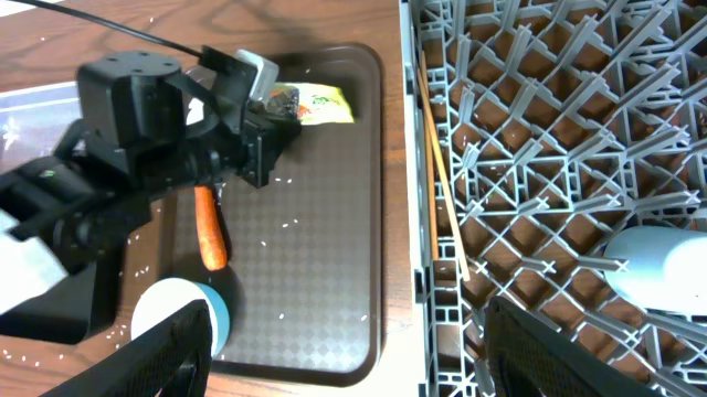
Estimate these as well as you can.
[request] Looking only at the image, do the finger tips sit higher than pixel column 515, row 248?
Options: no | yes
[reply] no
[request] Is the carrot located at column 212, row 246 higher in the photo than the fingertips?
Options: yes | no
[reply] yes
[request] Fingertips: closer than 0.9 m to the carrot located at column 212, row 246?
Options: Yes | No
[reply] Yes
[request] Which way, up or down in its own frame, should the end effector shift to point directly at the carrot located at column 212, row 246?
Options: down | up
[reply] down
